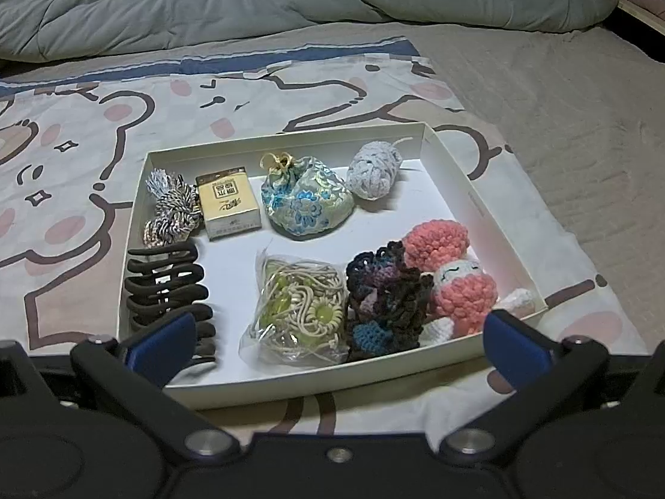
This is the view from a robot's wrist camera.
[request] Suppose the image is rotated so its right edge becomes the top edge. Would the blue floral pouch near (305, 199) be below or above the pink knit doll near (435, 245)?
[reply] below
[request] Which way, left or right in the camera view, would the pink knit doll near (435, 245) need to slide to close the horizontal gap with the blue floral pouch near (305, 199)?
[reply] left
